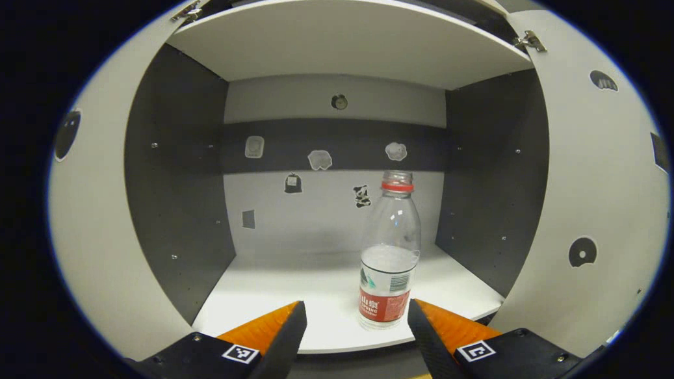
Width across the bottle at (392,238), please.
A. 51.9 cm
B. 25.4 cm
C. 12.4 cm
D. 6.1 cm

D. 6.1 cm

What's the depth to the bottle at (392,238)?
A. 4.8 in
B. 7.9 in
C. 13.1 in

B. 7.9 in

